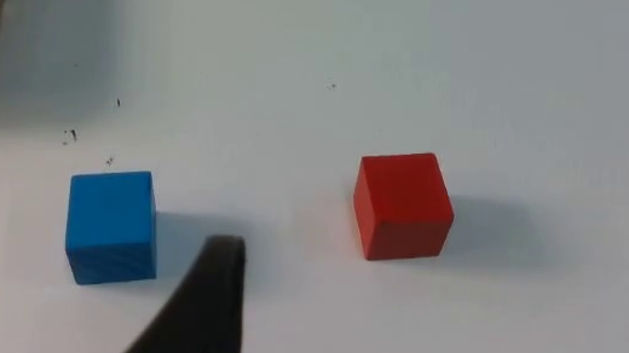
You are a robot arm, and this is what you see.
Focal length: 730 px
Q1. Across, is the blue cube at (110, 224) bigger than 10 centimetres?
A1. no

Q2. How much distance separates the camera from the blue cube at (110, 224)?
A2. 43.0 centimetres

